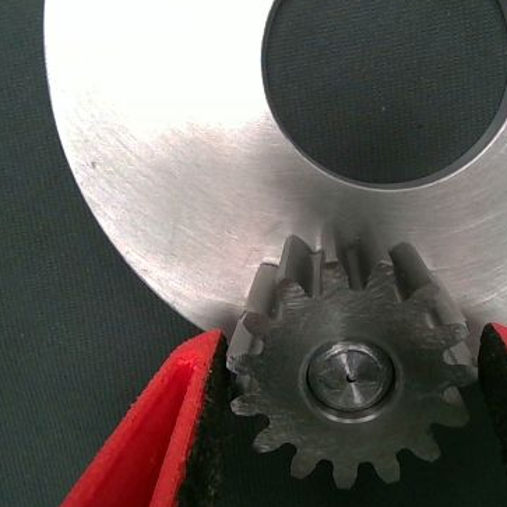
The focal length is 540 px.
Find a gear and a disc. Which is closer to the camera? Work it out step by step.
Gear: pixel (349, 380), depth ≈ 8.7 cm
Disc: pixel (165, 197), depth ≈ 11.2 cm
Depths: 8.7 < 11.2
Closer: gear
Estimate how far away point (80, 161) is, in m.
0.111
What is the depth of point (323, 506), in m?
0.133
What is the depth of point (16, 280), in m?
0.122
